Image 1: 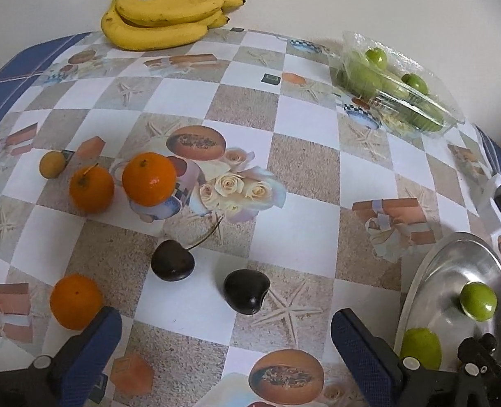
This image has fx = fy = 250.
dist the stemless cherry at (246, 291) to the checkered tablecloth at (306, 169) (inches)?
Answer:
4.8
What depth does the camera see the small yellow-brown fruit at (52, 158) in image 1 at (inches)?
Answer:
6.8
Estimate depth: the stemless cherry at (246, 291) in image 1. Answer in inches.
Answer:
5.6
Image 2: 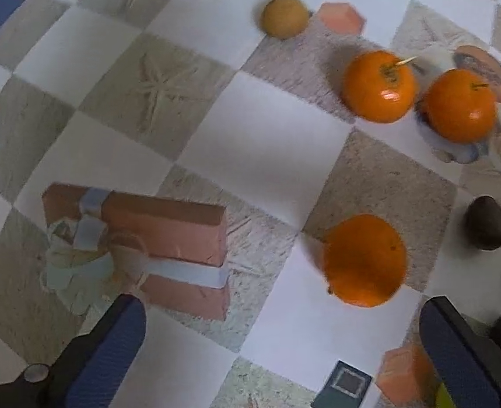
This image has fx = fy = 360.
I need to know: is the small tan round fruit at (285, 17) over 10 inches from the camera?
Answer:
no
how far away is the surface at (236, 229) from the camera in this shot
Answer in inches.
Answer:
6.3
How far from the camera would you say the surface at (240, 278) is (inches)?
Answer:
6.0
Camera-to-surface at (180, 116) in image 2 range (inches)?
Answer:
6.8
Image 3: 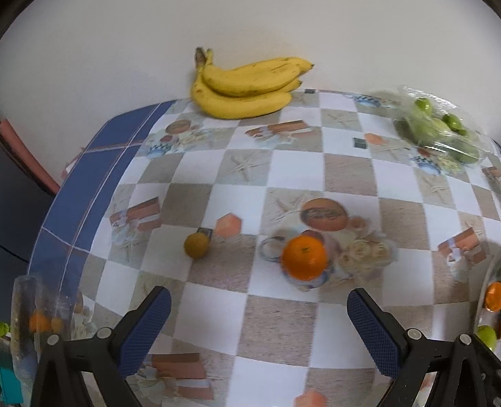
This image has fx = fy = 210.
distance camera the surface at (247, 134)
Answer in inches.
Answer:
12.2
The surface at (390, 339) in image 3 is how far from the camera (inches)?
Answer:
2.2
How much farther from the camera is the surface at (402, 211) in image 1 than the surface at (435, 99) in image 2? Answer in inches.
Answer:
2.1
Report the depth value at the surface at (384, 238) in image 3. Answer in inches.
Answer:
7.5
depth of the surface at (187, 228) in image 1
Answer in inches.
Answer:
7.1
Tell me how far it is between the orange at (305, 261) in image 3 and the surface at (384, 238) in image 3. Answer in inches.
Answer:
4.0
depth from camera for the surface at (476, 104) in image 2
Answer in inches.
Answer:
5.8
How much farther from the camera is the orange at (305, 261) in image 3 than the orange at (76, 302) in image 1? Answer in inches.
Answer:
1.9
